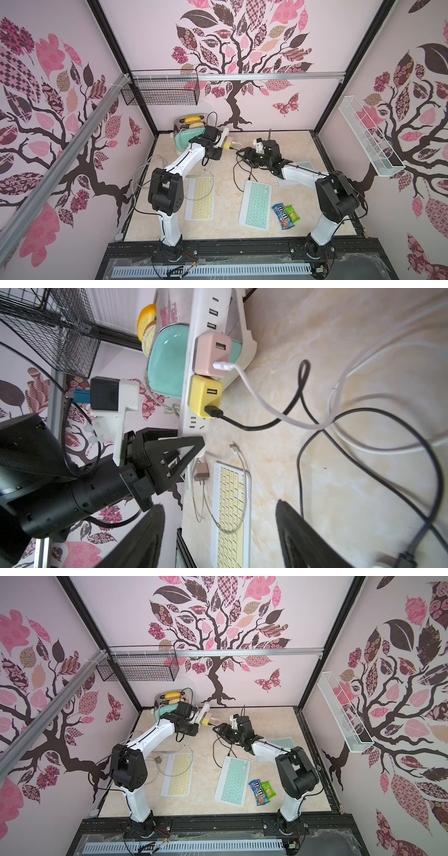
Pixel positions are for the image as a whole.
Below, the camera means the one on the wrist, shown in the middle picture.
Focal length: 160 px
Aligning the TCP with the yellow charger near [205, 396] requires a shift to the left.
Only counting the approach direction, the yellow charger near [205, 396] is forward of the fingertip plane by 10.1 centimetres.
